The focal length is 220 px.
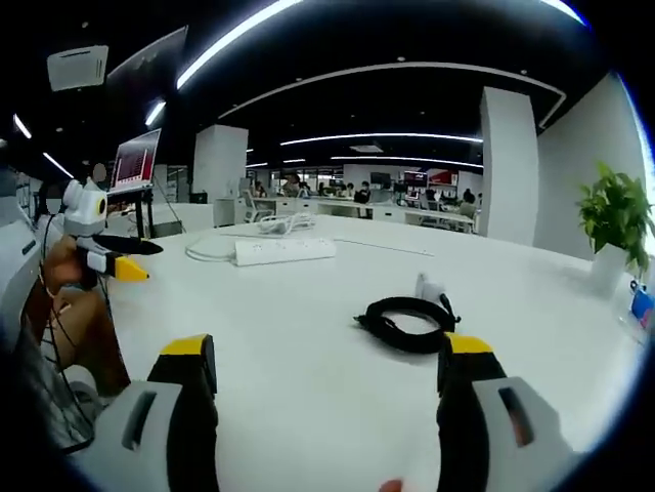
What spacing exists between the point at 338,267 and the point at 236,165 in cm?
497.0

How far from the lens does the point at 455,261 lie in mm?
476

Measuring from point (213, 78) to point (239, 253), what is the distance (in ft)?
12.188

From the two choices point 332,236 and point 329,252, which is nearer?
point 329,252

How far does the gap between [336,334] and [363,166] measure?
220.11 inches

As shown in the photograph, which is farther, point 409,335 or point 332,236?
point 332,236

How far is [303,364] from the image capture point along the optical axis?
16.6cm

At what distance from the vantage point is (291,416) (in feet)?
0.360

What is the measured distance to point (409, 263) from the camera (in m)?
0.448

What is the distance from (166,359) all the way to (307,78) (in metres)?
3.707

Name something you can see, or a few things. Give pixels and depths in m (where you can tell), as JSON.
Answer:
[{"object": "plant", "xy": [616, 215]}, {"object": "white charger", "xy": [431, 287], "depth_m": 0.263}, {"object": "monitor", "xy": [135, 160]}]

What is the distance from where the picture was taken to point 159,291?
0.246 meters

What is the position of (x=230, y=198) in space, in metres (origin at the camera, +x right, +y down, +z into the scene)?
(-1.921, -0.927, 3.980)

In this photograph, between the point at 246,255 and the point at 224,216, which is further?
the point at 224,216

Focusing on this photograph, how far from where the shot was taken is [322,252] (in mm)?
456

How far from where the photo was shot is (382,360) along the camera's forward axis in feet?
0.573

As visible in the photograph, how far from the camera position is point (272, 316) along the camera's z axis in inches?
9.44

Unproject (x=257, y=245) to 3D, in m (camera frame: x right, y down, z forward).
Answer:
(-0.135, 0.002, 0.408)
